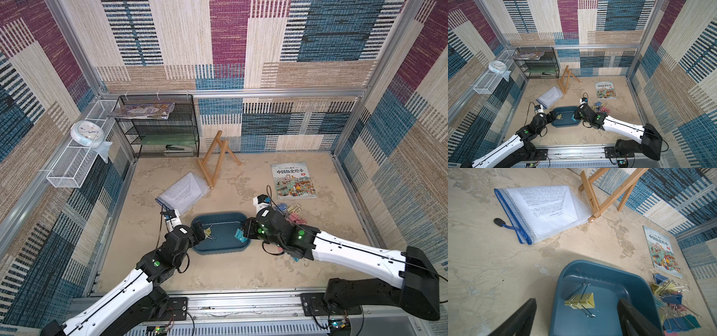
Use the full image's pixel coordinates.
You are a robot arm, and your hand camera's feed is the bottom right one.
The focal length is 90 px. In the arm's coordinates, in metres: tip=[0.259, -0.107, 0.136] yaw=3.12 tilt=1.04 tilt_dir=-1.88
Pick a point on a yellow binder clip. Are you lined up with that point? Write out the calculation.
Yellow binder clip: pixel (584, 300)
Going straight down, the gripper lands at: (552, 304)
Offset right in the image ≈ 0.047 m
Offset up in the image ≈ 0.005 m
Image right, in the arm's axes = (cos(yaw), sin(yaw)) = (cos(3.12), sin(3.12)) = (-1.000, 0.022)
Image up, in the arm's axes = (-sin(yaw), cos(yaw)) = (-0.022, -1.000)
Move = offset right × image right + offset up × image up = 0.047 × (-1.000, 0.022) + 0.005 × (-0.022, -1.000) = (-0.047, -0.004) m
Goal = tip + move = (0.259, -0.107) + (-0.047, -0.004) = (0.212, -0.111) m
Length of the move = √((-0.047)² + (-0.004)²) = 0.047 m
Lined up (within 0.02 m)? 0.047 ≥ 0.02, so no
